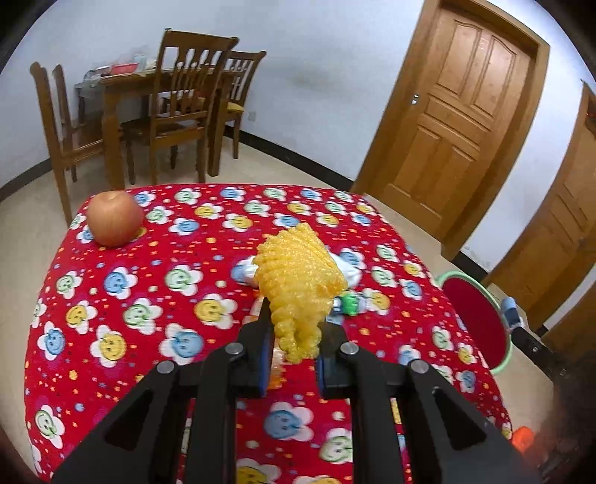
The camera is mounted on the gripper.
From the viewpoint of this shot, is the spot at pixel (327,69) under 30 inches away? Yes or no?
no
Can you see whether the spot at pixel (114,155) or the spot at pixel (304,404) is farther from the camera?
spot at pixel (114,155)
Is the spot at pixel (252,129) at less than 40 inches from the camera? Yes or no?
no
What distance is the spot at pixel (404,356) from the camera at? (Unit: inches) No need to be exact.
8
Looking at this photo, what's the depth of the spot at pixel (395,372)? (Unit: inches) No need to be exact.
3
